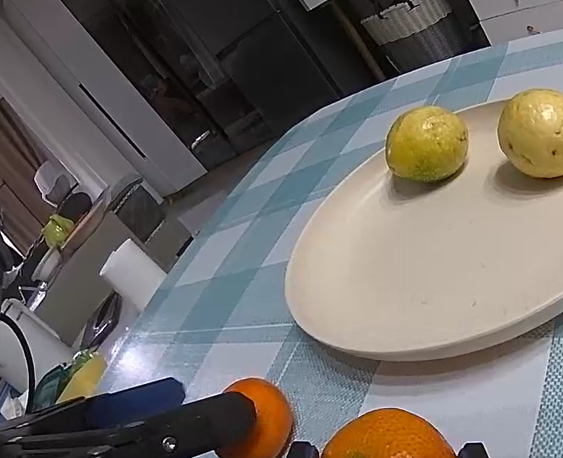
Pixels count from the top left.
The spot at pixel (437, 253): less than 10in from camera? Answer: Yes
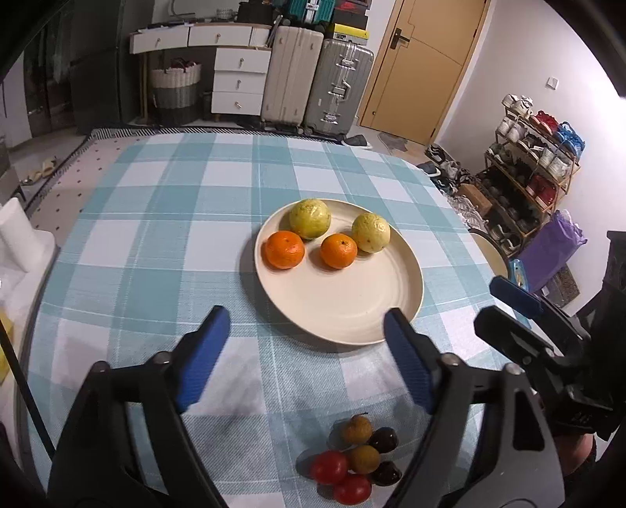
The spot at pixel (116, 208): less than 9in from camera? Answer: No
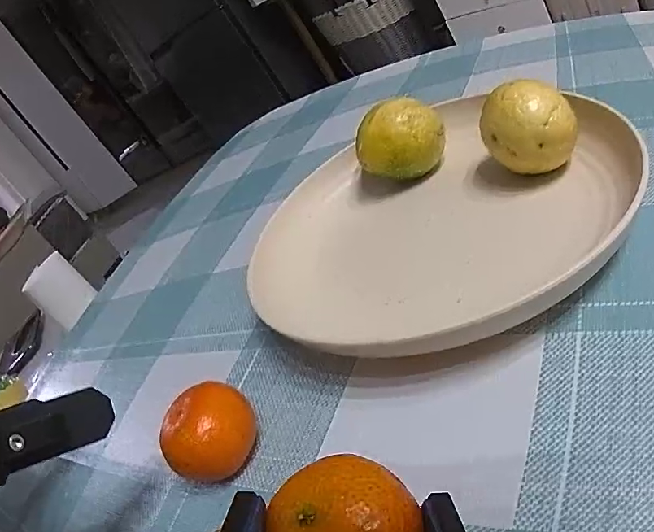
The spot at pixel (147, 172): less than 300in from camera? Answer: Yes
